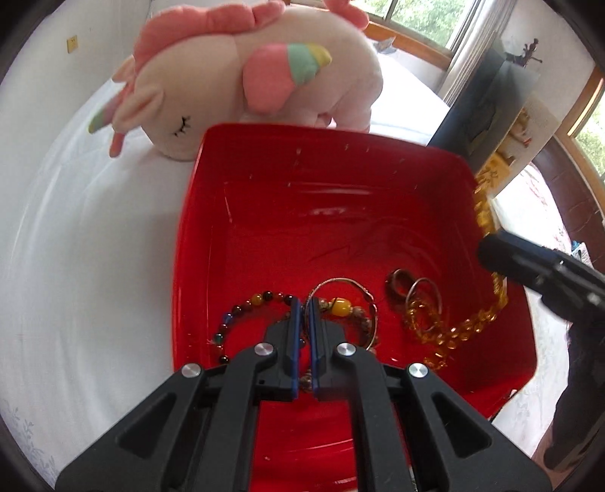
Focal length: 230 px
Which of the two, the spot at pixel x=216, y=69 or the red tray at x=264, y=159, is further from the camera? the red tray at x=264, y=159
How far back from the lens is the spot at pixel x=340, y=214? 211 millimeters
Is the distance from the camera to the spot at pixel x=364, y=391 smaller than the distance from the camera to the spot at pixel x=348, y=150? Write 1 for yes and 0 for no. 1
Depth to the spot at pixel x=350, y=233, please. 203 millimeters
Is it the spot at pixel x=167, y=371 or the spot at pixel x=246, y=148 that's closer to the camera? the spot at pixel x=167, y=371
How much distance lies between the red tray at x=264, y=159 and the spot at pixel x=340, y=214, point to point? 84 millimeters
